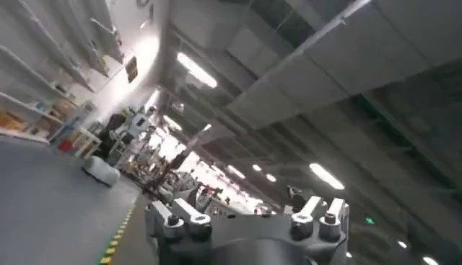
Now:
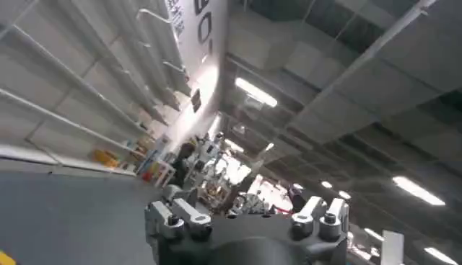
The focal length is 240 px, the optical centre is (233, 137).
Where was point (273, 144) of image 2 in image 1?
[210, 125]
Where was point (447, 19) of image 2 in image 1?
[358, 32]
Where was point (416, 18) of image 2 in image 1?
[337, 26]
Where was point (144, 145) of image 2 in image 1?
[62, 110]
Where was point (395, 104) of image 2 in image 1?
[316, 100]
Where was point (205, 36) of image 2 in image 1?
[145, 0]
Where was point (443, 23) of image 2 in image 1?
[356, 34]
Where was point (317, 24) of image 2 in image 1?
[261, 13]
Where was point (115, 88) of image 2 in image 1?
[21, 38]
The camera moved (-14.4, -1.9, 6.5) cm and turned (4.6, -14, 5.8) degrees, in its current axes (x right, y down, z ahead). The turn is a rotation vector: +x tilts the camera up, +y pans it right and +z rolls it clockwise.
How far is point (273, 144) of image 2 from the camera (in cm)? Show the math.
In image 1: (210, 125)
Lens distortion: small
Without the rotation = (210, 125) rotated by (-4.6, 14, -5.8) degrees = (269, 144)
Shift in x = 269 - 273 = -4 px, too small to triangulate
Depth by eye: about 875.0 cm
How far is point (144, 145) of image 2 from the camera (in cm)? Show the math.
In image 1: (62, 110)
Lens distortion: small
Without the rotation = (62, 110) rotated by (-4.6, 14, -5.8) degrees = (138, 144)
Shift in x = 138 - 144 = -6 px, too small to triangulate
Depth by eye: about 420.5 cm
